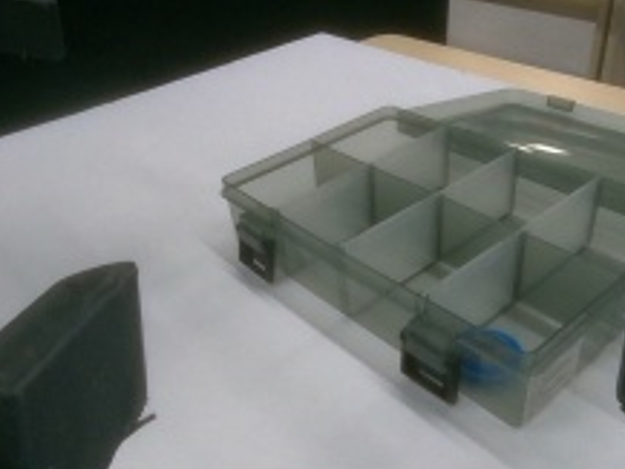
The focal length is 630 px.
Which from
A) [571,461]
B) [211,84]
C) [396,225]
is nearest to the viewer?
[571,461]

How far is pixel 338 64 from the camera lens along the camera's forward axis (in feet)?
1.981

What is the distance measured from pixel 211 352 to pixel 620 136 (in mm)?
313

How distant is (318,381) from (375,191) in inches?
4.70

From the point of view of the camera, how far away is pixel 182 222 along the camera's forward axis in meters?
0.383

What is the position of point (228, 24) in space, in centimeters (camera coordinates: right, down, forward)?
(-11.7, -29.5, 89.1)

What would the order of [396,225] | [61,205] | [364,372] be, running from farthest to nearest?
[61,205] > [396,225] > [364,372]

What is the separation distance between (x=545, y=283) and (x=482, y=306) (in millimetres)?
30

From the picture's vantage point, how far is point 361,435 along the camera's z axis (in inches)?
9.38

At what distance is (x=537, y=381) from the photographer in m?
0.216

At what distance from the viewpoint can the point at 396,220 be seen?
0.945 ft

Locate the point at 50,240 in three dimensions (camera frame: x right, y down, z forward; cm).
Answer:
(-15.8, 0.4, 38.2)

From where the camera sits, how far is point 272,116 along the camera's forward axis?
0.511 meters

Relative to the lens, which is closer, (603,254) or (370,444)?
(370,444)

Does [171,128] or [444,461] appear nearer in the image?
[444,461]

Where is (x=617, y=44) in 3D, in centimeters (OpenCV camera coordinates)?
(77.2, -48.0, 157.6)

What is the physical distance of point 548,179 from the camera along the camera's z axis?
0.328 m

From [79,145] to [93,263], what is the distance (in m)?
0.173

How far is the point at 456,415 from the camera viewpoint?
242mm

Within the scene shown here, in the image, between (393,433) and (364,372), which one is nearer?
(393,433)

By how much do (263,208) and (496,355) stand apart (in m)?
0.139

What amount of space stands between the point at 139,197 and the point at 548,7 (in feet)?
5.506

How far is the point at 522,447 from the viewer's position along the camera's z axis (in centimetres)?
22.7
